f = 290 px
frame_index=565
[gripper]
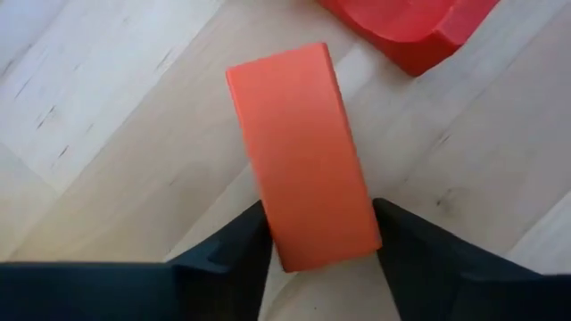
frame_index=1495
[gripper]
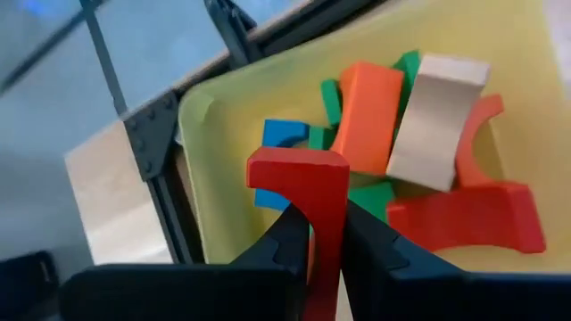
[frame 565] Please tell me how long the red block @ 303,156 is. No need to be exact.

At full length, the red block @ 303,156 measures close to 6 cm.

